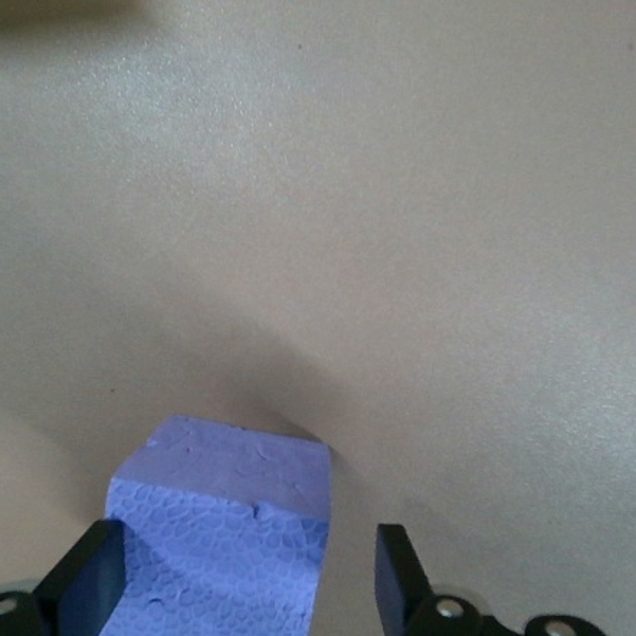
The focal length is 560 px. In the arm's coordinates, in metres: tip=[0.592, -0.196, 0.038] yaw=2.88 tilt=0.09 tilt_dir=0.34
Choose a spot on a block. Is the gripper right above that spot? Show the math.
Block: pixel (220, 504)
Going straight down, the gripper lands at: (250, 562)
Gap right in the picture ≈ -0.005 m
Gap up in the picture ≈ 0.025 m
Picture right, in the arm's axes = (cos(yaw), sin(yaw)) = (cos(2.88), sin(2.88)) = (-0.966, 0.259)
Picture up, in the arm's axes = (-sin(yaw), cos(yaw)) = (-0.259, -0.966)
Move = gap right · picture right + gap up · picture up = -0.005 · (-0.966, 0.259) + 0.025 · (-0.259, -0.966) = (-0.002, -0.025) m
Goal = tip + move = (0.592, -0.196) + (-0.002, -0.025) = (0.590, -0.221) m
Length of the move = √((-0.002)² + (-0.025)²) = 0.025 m
Lined up (within 0.02 m)? 0.025 ≥ 0.02, so no
